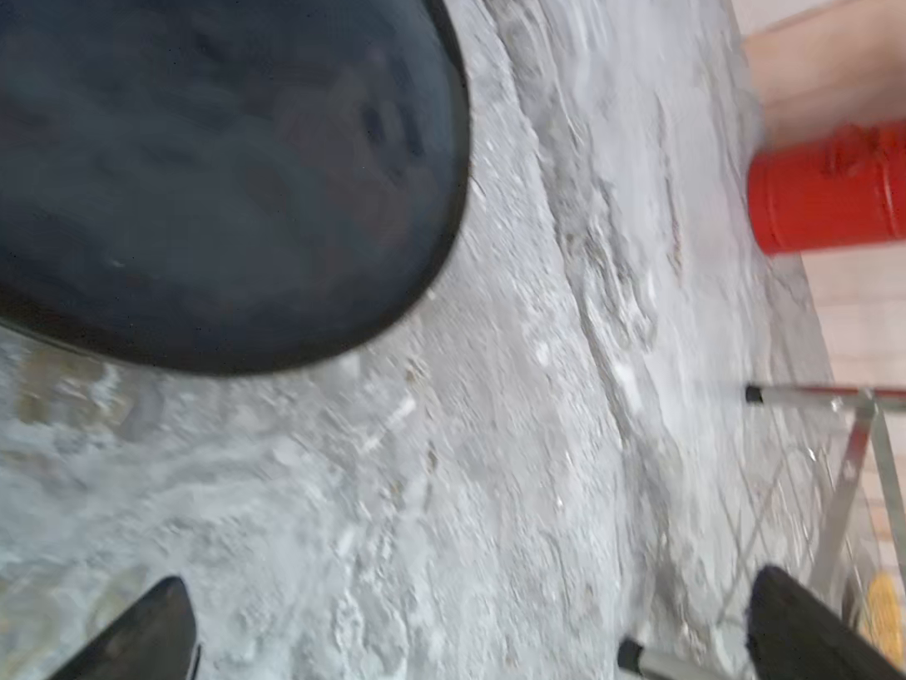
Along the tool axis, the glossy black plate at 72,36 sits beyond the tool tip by 9.9 cm.
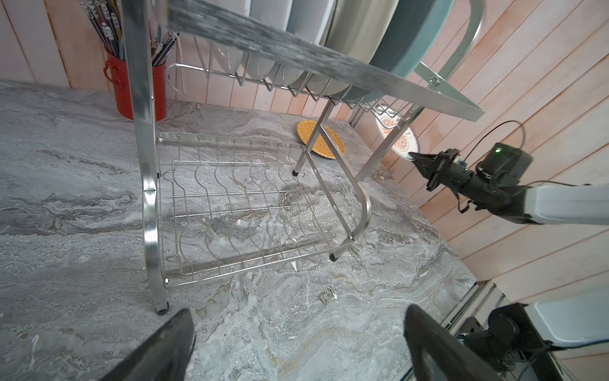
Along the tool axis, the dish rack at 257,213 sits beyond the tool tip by 32.2 cm.
